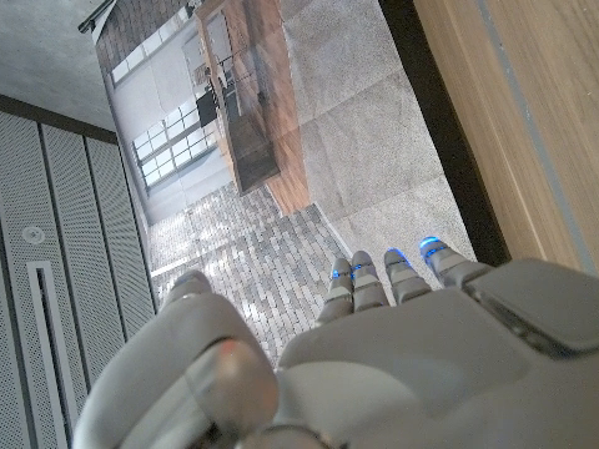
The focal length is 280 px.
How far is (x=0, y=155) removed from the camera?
1.135m

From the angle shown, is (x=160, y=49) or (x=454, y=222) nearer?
(x=454, y=222)

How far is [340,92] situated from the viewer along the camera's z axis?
1.996ft

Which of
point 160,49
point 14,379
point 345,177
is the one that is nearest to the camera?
point 345,177

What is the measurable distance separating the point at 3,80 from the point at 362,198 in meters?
1.564

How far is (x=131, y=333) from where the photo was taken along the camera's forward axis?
1346 mm

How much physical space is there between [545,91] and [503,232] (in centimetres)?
29.3

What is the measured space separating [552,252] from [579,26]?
24.0 cm

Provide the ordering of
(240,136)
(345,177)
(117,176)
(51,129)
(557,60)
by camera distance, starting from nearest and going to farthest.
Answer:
(557,60), (345,177), (240,136), (51,129), (117,176)

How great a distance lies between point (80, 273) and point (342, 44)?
1.389 meters

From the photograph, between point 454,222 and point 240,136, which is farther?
point 240,136

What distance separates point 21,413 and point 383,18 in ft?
5.113

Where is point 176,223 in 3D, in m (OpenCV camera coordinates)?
(-0.343, 0.000, 0.766)

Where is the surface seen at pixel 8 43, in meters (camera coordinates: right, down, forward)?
(-1.080, -0.616, 1.037)

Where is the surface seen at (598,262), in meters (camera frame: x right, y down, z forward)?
(0.280, 0.033, 0.263)

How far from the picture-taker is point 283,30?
667 mm

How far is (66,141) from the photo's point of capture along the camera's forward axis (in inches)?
55.04

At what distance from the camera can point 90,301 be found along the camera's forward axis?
4.079ft

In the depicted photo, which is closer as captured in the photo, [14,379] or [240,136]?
[240,136]

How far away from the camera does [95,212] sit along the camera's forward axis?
140.5cm

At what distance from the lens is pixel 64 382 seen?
1.058m

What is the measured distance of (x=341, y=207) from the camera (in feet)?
1.946

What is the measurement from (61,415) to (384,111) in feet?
4.814
